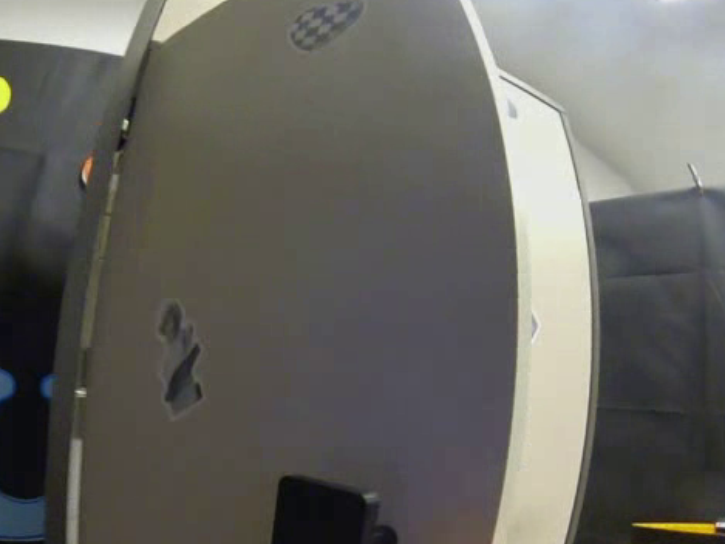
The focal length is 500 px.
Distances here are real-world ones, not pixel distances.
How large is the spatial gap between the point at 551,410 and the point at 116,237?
447 millimetres

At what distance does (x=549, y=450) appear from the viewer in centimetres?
47.1

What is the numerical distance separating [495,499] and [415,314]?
6.5 cm

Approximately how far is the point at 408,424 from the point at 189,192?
18.7 centimetres

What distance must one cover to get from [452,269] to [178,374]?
0.466 ft

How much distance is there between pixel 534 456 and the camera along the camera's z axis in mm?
462

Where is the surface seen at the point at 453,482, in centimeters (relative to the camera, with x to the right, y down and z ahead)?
(2.8, 6.3, 12.2)

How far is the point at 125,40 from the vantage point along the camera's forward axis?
0.91m

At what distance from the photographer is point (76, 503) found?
244mm

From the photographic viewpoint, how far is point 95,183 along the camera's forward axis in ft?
1.02

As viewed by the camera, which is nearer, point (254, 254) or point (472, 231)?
point (472, 231)

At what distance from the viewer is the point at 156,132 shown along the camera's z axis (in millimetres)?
309

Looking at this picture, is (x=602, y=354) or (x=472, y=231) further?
(x=602, y=354)

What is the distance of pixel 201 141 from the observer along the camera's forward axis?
0.27m

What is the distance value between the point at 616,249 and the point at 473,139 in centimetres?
146.5

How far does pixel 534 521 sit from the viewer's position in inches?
17.55

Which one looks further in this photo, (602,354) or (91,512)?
(602,354)

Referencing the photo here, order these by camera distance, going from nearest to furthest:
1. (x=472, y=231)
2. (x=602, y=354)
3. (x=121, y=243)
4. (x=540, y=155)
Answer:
1. (x=472, y=231)
2. (x=121, y=243)
3. (x=540, y=155)
4. (x=602, y=354)

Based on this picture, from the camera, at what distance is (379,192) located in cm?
17.3

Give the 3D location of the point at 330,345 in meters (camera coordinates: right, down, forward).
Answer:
(-0.011, 0.028, 0.166)

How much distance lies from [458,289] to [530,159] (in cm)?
49.3

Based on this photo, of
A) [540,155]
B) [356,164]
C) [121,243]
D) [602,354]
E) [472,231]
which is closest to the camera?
[472,231]

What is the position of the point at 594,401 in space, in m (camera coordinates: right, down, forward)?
(0.267, 0.141, 0.497)
